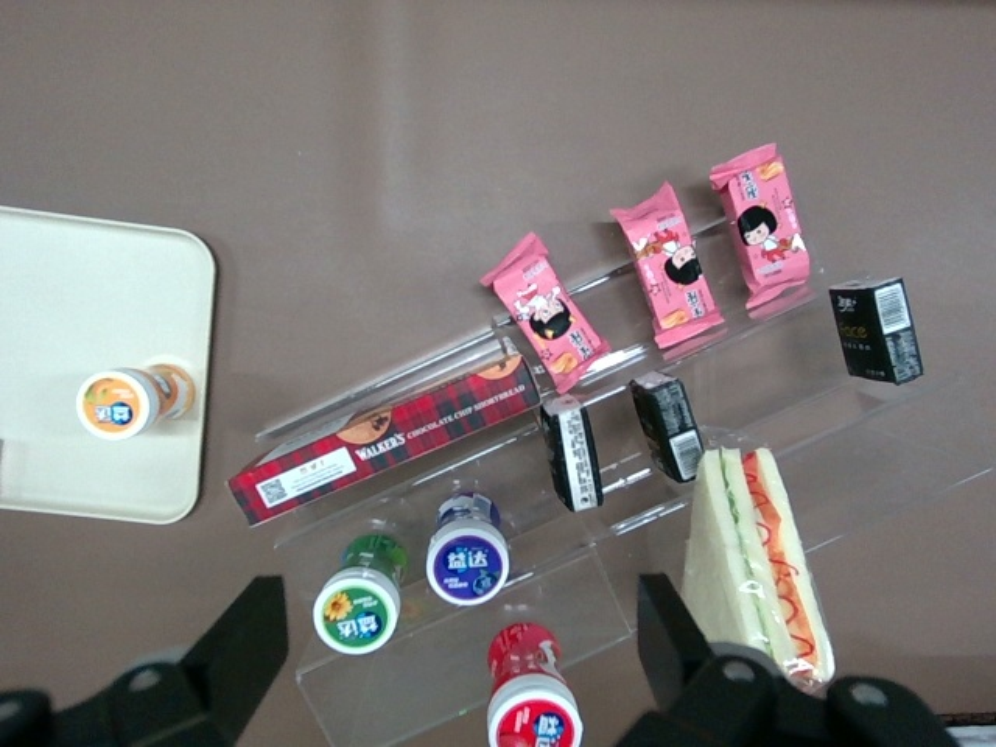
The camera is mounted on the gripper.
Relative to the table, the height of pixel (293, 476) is 11 cm.
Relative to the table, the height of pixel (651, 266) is 7 cm.
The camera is 55 cm above the table.
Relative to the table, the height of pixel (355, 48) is 0 cm.
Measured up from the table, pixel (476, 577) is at 17 cm.
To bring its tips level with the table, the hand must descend 40 cm.
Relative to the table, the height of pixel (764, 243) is 7 cm.
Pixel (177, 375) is 2 cm above the table.
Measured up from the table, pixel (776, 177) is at 7 cm.
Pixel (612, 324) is 0 cm above the table.
